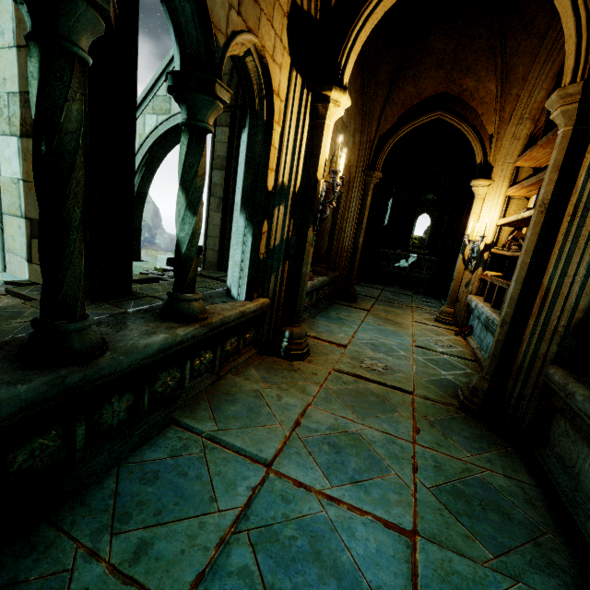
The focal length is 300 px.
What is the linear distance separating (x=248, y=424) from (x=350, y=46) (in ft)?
13.0

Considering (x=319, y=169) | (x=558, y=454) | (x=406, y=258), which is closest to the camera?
(x=558, y=454)

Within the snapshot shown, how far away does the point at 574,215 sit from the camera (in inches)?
101

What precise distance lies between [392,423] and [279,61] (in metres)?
3.72

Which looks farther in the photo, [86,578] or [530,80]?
[530,80]

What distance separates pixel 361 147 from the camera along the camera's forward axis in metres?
6.77

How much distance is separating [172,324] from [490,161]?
7.02 meters

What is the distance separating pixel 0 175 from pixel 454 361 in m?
8.52

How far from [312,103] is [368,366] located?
3.28 m

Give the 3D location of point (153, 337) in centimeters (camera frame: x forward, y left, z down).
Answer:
(209, 100, 30)

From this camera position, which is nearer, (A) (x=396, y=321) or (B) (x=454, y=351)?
(B) (x=454, y=351)

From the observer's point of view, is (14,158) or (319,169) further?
(14,158)

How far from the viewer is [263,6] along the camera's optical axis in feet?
8.18

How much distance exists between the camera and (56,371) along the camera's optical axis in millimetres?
1526

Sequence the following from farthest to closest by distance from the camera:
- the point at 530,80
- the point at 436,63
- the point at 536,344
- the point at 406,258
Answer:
1. the point at 406,258
2. the point at 436,63
3. the point at 530,80
4. the point at 536,344

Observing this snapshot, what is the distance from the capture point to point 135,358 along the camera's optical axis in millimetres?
1895

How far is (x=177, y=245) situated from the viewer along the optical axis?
2441mm

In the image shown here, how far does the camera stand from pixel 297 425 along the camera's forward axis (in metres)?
2.63

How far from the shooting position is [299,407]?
2.83 m

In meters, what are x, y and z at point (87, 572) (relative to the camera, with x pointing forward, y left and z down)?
(1.38, 0.97, 1.30)

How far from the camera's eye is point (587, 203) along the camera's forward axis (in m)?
2.51

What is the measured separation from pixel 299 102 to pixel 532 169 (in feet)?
16.9

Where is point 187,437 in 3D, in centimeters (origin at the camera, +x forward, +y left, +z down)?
(230, 84, 111)
